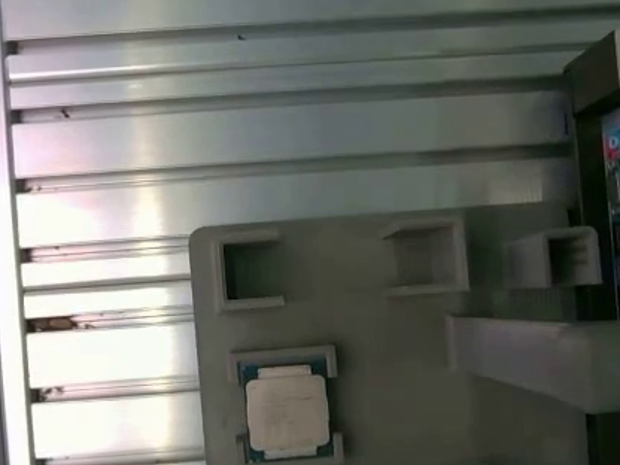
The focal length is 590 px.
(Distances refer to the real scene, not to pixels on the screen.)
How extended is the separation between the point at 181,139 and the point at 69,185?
6.9cm

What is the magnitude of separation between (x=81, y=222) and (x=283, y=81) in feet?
0.464

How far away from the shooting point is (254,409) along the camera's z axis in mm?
305

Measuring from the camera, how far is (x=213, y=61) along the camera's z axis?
0.344m

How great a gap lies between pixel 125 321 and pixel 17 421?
3.27 inches

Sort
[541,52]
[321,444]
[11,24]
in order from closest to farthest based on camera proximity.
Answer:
1. [321,444]
2. [11,24]
3. [541,52]

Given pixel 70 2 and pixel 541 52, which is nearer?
pixel 70 2

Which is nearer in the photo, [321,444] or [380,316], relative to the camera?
[321,444]

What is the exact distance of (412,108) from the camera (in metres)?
0.355

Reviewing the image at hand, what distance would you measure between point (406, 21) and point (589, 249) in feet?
0.538

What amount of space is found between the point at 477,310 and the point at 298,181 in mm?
125

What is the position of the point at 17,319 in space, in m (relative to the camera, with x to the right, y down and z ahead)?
(-0.164, 0.048, 0.313)

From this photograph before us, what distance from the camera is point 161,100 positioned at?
1.109 feet

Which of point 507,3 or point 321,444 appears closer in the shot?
point 321,444

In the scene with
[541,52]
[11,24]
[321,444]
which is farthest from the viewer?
[541,52]

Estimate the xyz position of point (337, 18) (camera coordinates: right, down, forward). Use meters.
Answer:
(0.015, -0.123, 0.356)

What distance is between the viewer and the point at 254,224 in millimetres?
332

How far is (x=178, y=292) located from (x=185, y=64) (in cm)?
13.1

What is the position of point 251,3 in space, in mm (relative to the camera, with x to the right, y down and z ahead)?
(-35, -131, 350)

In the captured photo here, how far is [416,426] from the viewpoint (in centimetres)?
33.0

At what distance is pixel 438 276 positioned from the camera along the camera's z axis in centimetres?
32.8

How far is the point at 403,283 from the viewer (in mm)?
337

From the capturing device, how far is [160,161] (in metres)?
0.333
